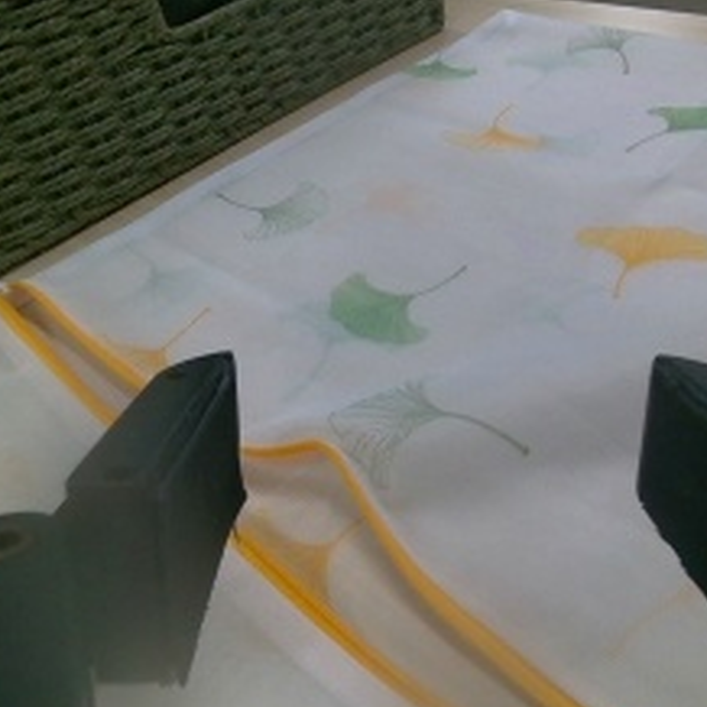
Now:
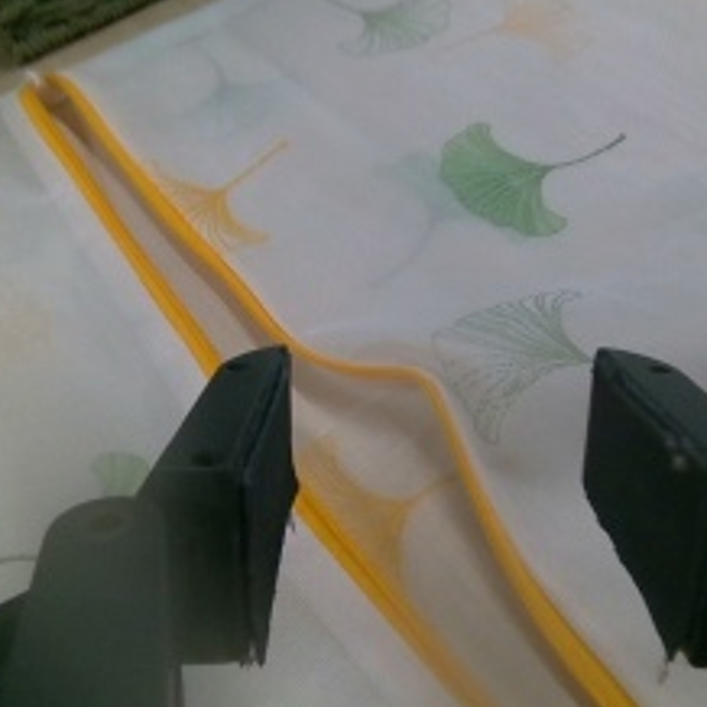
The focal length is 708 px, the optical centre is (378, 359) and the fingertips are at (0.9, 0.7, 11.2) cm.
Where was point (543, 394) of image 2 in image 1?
[414, 444]
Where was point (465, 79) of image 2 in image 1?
[343, 245]
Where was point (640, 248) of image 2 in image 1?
[483, 339]
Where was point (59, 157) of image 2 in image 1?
[27, 342]
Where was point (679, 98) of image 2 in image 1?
[501, 236]
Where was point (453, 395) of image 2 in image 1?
[351, 457]
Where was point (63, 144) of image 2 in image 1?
[29, 332]
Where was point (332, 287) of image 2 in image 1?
[253, 402]
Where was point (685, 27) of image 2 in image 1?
[500, 188]
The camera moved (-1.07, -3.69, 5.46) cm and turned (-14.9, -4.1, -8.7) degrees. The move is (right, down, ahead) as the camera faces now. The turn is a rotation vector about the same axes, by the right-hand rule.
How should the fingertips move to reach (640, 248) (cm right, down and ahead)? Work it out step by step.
Match in image 1: (483, 339)
Lens distortion: small
Without the rotation = (483, 339) rotated by (14.9, 4.1, 8.7) degrees = (557, 170)
Shift in x = 557 - 640 = -83 px
Pixels from centre = 557 - 378 = 179 px
Depth = (focal length * move right - pixels from centre * move ahead) / shift = (708 * (-1.07) - 179 * 5.46) / (-83) = (-757.56 - 977.34) / (-83) = -1734.9 / (-83) = 20.9 cm
Right of the camera = (x - centre x) * depth / focal length = (640 - 378) * 20.9 / 708 = 7.7 cm
Down from the camera = (y - centre y) * depth / focal length = (248 - 359) * 20.9 / 708 = -3.3 cm
From the fingertips = (right, down, depth) - fingertips = (7.7, -3.3, 20.9) - (0.9, 0.7, 11.2) = (6.8, -4.0, 9.7) cm
Is that point where the fingertips would close? no
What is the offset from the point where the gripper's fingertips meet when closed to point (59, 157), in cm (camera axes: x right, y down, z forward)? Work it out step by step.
Match in image 1: (27, 342)
Lens distortion: small
Without the rotation = (27, 342) rotated by (14.9, 4.1, 8.7) degrees = (93, 105)
Shift in y = 105 - 157 = -52 px
Pixels from centre = 105 - 359 = -254 px
Depth = (focal length * move down - pixels from centre * move ahead) / shift = (708 * (-3.69) - (-254) * 5.46) / (-52) = (-2612.52 - (-1386.84)) / (-52) = -1225.68 / (-52) = 23.6 cm
Right of the camera = (x - centre x) * depth / focal length = (59 - 378) * 23.6 / 708 = -10.6 cm
Down from the camera = (y - centre y) * depth / focal length = (157 - 359) * 23.6 / 708 = -6.7 cm
From the fingertips = (right, down, depth) - fingertips = (-10.6, -6.7, 23.6) - (0.9, 0.7, 11.2) = (-11.5, -7.4, 12.4) cm
Is that point where the fingertips would close? no
